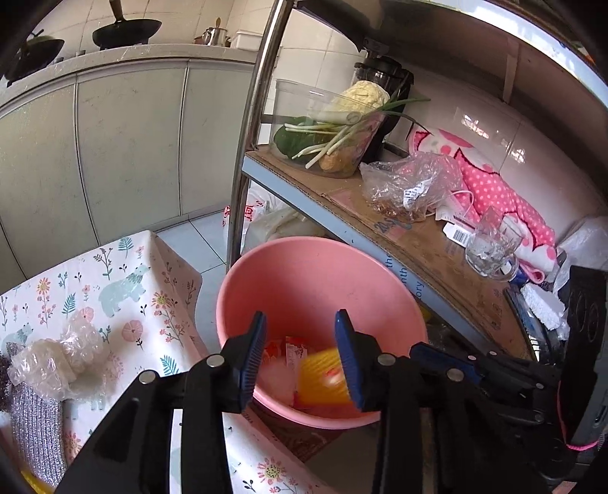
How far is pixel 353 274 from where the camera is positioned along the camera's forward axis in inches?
12.61

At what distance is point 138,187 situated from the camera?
27.52 inches

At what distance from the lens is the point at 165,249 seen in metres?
0.262

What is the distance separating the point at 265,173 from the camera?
1.368ft

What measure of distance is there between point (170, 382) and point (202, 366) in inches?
0.61

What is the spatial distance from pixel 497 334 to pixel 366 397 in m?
0.291

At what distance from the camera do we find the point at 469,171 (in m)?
0.401

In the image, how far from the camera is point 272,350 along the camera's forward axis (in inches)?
14.89

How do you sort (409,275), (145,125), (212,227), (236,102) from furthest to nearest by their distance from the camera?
(212,227), (236,102), (145,125), (409,275)

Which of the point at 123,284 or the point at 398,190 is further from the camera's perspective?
the point at 398,190

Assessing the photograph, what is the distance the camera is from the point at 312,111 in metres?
0.342

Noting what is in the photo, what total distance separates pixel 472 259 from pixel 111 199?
1.041 metres

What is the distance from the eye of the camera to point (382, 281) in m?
0.299

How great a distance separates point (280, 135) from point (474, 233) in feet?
1.214

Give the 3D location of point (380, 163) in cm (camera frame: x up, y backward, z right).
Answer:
(18.1, -40.6, 15.0)

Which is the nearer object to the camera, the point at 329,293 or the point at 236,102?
the point at 329,293

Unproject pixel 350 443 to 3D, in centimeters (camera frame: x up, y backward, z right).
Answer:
(-36.1, -34.6, 9.6)

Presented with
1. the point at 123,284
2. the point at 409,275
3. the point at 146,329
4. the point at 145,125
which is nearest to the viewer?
the point at 146,329

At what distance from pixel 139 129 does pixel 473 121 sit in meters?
1.006

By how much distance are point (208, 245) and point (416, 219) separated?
83.7cm

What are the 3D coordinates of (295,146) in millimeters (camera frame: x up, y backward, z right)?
(196, -380, -12)

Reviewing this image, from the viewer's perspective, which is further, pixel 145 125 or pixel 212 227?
pixel 212 227

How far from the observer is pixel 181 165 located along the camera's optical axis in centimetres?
78.9
